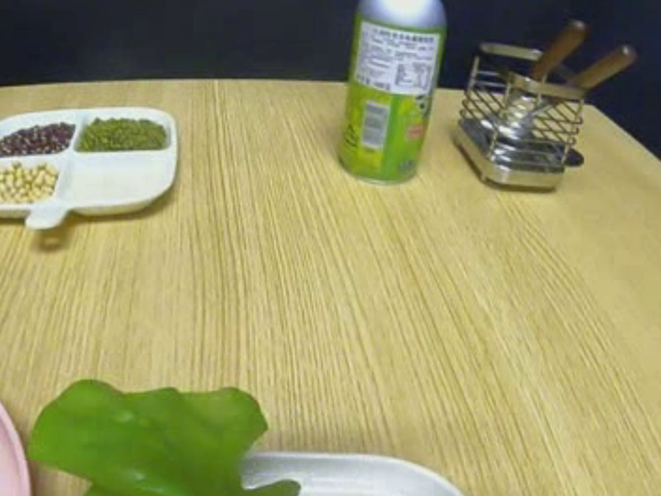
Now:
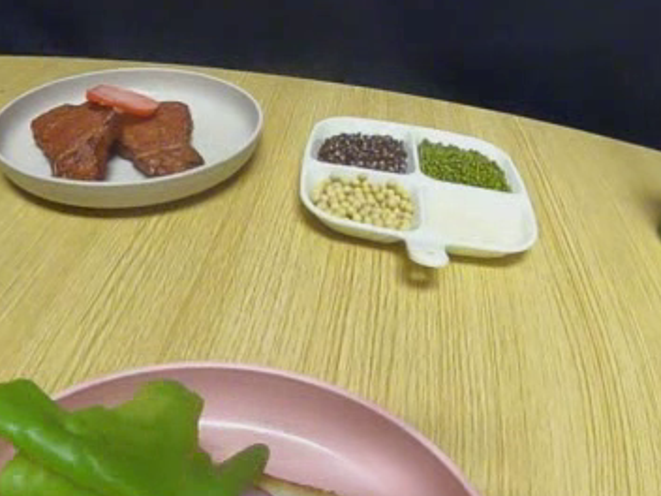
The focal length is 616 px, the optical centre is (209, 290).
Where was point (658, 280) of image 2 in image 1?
[321, 203]
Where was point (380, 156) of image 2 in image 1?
[45, 143]
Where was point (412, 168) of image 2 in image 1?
[68, 147]
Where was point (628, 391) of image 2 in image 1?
[255, 312]
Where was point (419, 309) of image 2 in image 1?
[45, 269]
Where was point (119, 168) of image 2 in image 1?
out of view
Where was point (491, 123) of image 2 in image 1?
[185, 90]
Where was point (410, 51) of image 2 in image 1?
[115, 41]
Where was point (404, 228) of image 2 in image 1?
[39, 200]
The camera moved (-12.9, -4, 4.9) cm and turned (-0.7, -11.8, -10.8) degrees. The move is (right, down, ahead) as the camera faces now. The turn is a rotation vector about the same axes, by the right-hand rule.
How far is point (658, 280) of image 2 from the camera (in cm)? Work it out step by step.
In image 1: (321, 203)
Lens distortion: too large to triangulate
Estimated depth ≈ 33.3 cm
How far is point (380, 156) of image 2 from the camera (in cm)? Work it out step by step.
In image 1: (45, 143)
Lens distortion: too large to triangulate
Estimated depth ≈ 41.7 cm
